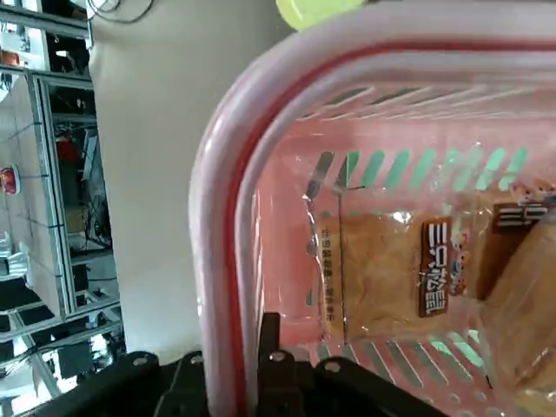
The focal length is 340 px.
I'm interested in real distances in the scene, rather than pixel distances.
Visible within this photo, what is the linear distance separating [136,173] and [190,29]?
0.41 metres

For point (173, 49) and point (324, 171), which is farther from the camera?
point (173, 49)

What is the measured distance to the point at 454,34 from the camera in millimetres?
70

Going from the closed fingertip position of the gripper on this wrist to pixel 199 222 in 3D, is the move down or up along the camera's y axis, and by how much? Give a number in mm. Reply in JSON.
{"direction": "up", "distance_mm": 52}

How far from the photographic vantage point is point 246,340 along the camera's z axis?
89mm

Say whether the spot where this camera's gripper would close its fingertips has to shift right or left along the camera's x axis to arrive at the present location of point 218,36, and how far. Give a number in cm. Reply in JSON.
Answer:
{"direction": "left", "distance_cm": 10.0}

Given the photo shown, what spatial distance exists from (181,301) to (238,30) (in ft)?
1.97

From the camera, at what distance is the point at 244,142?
7.6cm

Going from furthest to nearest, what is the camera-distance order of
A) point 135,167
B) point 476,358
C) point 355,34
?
point 135,167 → point 476,358 → point 355,34

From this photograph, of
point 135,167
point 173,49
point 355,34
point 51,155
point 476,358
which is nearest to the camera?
point 355,34

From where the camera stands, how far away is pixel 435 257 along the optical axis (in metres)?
0.24

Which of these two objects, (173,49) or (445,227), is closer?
(445,227)

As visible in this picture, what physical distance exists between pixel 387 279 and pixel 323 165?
97 millimetres

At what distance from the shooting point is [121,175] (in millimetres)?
978

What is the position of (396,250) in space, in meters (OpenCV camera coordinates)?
(0.086, 0.030, 0.245)

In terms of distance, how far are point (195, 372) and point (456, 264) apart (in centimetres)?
21.4

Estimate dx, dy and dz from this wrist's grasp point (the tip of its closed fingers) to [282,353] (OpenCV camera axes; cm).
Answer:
(1.0, -0.7, -4.5)

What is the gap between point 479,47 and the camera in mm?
72

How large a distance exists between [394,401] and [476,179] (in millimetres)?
189

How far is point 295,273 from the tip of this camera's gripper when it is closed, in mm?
91

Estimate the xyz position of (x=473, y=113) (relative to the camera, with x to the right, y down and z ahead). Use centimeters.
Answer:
(10.6, -5.3, 18.2)

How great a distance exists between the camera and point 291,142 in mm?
225

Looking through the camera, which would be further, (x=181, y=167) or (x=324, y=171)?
(x=181, y=167)

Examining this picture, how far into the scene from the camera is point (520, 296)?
9.12 inches

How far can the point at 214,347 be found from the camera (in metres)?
0.09

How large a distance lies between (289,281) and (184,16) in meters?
0.64

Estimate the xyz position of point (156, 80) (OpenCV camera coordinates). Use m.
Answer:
(-0.283, -0.300, 0.774)
